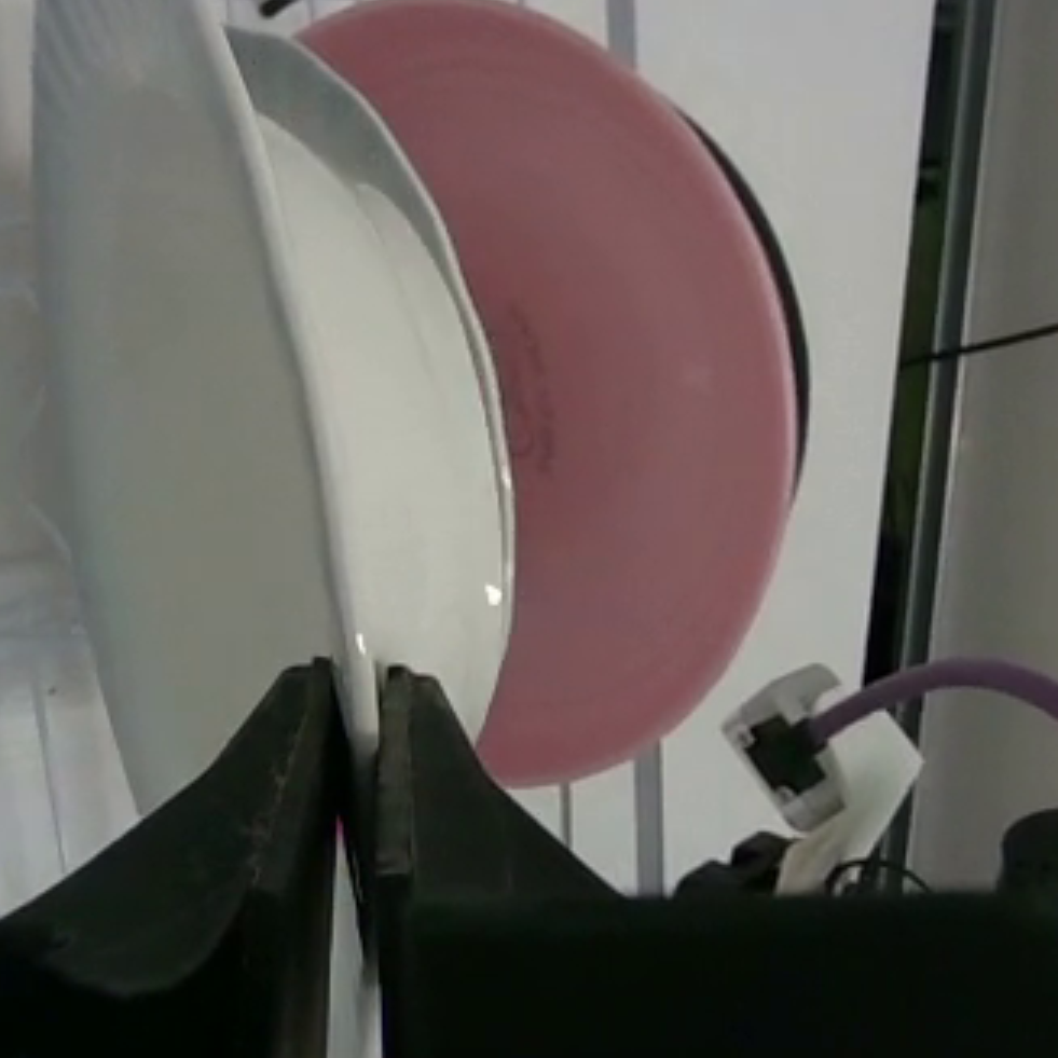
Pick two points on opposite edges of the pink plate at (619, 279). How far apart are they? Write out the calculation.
Real size ~ 16.5 cm
Edge pixels: (500, 3), (679, 722)
Size in the image = sqrt((679 - 500)**2 + (722 - 3)**2) = 741 px
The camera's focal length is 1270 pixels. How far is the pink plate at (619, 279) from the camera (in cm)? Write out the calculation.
Depth = focal length * real size / size in the image = 1270 * 16.5 / 741 = 28.3 cm
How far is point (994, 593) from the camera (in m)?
0.87
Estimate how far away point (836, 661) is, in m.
0.69
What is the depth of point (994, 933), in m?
0.03
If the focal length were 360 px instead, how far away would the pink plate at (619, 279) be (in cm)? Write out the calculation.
Depth = focal length * real size / size in the image = 360 * 16.5 / 741 = 8.0 cm
